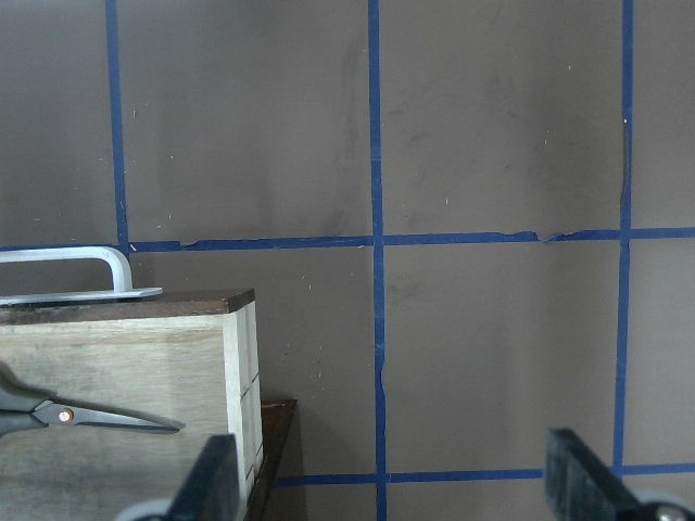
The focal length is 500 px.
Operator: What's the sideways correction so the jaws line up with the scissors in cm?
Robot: 24.3 cm left
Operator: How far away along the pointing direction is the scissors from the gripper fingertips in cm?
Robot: 18.8 cm
